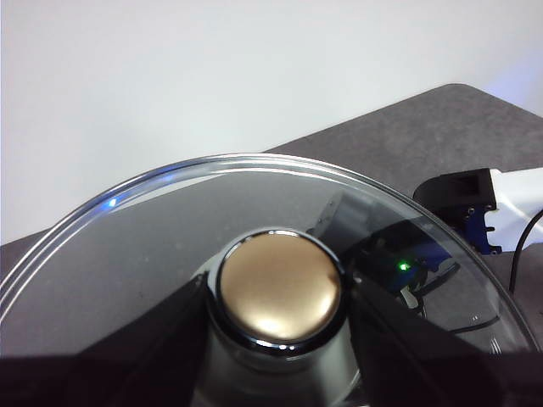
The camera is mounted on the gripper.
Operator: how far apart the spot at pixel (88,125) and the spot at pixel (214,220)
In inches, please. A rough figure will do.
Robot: 27
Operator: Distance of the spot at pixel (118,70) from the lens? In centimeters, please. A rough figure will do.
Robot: 73
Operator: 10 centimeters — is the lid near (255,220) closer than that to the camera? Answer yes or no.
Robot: no
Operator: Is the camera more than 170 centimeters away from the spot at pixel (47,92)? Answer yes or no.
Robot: no
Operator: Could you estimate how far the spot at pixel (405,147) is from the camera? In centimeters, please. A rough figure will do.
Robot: 96
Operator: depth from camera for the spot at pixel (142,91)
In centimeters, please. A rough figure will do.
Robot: 77
